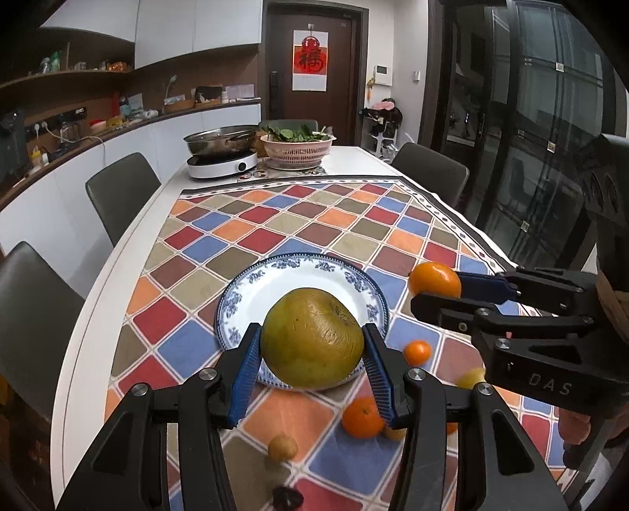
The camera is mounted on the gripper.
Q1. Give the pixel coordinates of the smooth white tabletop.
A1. column 118, row 275

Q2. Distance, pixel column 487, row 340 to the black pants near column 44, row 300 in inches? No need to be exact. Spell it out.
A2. can't see any black pants

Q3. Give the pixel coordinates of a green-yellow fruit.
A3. column 313, row 338

